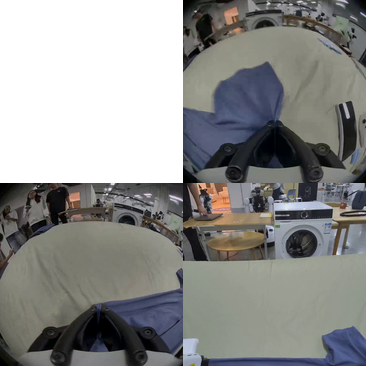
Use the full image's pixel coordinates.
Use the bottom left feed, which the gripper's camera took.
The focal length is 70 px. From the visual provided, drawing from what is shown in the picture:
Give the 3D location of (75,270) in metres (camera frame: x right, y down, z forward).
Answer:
(-0.046, -0.011, 0.196)

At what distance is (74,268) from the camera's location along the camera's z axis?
201mm

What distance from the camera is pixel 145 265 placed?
198mm

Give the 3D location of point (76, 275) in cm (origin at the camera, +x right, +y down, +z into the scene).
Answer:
(-4.3, 0.2, 18.7)

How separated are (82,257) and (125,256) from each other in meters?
0.16

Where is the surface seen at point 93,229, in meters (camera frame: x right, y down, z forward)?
(0.009, -0.294, 0.389)

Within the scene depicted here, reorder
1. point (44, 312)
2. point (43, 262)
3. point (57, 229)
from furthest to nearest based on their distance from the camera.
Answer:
point (57, 229) > point (43, 262) > point (44, 312)

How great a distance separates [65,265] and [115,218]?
1.29 meters

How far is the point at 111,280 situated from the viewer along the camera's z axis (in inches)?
6.85

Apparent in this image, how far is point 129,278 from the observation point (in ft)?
0.57

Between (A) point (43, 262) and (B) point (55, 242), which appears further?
(B) point (55, 242)

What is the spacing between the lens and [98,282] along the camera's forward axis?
173 millimetres

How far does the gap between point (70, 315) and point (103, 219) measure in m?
1.70

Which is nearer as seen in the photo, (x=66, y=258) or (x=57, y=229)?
(x=66, y=258)

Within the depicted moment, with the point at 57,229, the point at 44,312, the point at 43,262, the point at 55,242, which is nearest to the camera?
the point at 44,312

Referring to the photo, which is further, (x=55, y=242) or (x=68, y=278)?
(x=55, y=242)

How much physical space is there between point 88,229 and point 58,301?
1.472 feet

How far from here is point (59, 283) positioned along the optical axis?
6.83 inches

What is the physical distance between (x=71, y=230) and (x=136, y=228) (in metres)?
0.59

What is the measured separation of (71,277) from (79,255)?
92mm

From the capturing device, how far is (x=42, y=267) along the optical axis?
21.2 cm

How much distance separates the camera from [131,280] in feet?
0.56

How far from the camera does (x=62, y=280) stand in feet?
0.59
